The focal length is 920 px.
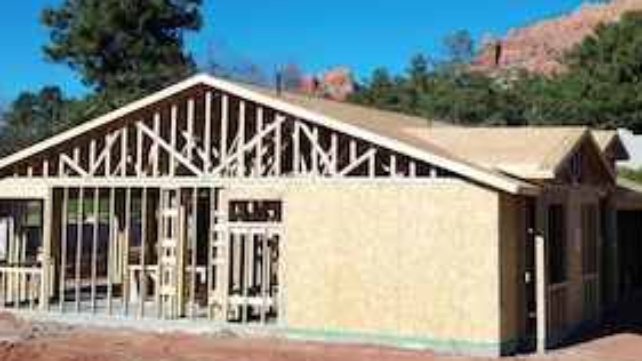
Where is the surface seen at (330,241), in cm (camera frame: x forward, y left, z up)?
(1455, -15, -94)

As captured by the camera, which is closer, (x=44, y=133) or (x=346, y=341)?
(x=346, y=341)

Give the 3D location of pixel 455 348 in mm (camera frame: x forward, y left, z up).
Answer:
(13539, -1979, -2440)

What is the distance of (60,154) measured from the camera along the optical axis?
58.0ft

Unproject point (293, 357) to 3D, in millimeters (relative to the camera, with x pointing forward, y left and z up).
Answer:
(13096, 372, -2464)

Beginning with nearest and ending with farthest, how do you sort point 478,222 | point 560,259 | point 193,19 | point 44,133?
point 478,222 → point 560,259 → point 44,133 → point 193,19

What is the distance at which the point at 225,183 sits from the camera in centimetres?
1575

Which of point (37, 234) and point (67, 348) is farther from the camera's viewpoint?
point (37, 234)

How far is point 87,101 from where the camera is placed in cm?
4396

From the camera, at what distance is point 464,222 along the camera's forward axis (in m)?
13.5

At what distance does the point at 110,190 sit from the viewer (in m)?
17.2

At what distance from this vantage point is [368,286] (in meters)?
14.3

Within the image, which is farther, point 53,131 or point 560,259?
point 53,131

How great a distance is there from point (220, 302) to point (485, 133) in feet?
18.2

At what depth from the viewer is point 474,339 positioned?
13391 mm

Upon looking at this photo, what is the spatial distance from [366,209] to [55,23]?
3599cm

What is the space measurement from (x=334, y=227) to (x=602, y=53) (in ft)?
131

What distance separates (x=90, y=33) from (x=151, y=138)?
29.9 m

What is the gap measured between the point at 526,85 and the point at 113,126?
5365 centimetres

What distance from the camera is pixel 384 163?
47.9 ft

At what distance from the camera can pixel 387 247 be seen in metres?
14.1

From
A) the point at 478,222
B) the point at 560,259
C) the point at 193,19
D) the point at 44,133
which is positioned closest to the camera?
the point at 478,222

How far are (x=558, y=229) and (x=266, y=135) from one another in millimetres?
5783
